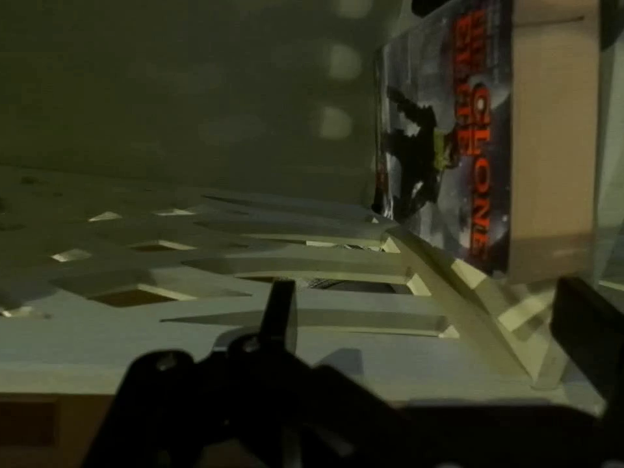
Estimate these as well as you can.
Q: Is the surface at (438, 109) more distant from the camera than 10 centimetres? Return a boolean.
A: True
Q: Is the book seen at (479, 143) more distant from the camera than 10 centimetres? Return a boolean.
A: True
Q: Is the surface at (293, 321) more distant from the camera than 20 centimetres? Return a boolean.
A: False
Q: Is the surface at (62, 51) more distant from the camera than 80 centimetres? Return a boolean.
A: False
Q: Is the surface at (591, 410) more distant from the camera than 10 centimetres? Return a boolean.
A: True
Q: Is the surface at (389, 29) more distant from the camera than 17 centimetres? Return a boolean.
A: True
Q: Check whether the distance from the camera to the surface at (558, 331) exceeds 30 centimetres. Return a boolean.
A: False
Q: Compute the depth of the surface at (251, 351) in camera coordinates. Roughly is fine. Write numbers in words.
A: Eleven centimetres.
